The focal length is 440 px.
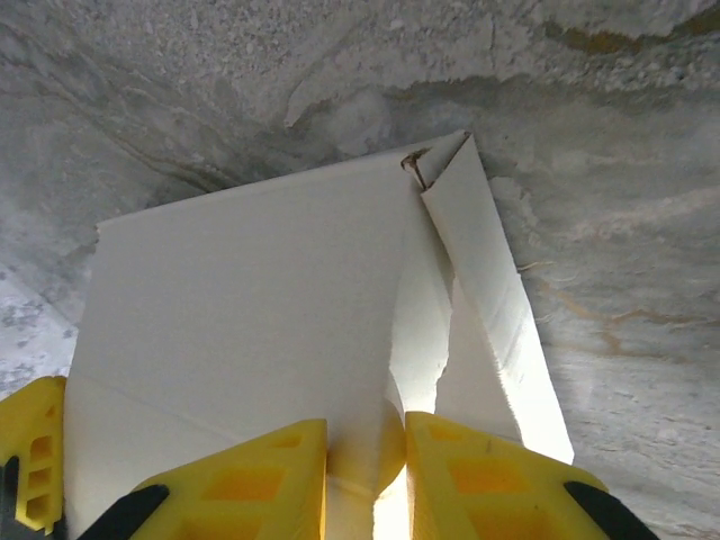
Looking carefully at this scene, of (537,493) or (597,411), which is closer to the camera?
(537,493)

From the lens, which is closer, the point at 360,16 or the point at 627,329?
the point at 360,16

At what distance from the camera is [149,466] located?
15.2 cm

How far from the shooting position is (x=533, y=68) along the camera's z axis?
9.1 cm

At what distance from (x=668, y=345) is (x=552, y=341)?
32 millimetres

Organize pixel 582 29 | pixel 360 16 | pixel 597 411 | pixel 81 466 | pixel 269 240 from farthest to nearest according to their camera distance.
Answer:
pixel 81 466
pixel 597 411
pixel 269 240
pixel 360 16
pixel 582 29

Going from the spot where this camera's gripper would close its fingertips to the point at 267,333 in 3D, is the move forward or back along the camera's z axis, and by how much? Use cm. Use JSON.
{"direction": "forward", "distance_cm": 2.5}

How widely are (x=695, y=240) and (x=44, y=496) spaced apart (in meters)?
0.26

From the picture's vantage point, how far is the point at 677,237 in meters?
0.10

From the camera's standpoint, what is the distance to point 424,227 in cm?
10.0

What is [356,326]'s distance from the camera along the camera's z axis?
0.10m

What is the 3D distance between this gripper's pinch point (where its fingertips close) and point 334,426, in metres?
0.008

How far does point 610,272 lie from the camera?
0.11 m

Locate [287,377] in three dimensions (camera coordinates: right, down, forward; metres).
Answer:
(-0.019, 0.027, 0.110)

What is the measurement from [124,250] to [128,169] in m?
0.06

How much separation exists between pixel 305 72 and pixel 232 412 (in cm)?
9.7

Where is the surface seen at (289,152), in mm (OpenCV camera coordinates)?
(-24, -39, 147)

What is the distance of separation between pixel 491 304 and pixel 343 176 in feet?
0.17

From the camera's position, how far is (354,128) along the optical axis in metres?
0.13

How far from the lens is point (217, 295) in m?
0.14

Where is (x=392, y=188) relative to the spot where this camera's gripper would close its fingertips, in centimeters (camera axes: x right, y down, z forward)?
(0.6, -5.4, 0.7)

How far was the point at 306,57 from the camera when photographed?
118 mm

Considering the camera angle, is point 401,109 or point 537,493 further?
point 401,109

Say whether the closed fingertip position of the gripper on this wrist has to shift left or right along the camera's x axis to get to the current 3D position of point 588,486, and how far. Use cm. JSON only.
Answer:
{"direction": "right", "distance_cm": 3.1}

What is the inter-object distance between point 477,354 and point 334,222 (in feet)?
0.20

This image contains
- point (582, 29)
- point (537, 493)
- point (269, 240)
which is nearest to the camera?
point (537, 493)

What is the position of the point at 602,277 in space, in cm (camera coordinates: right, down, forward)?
(6.4, 0.2, 11.6)
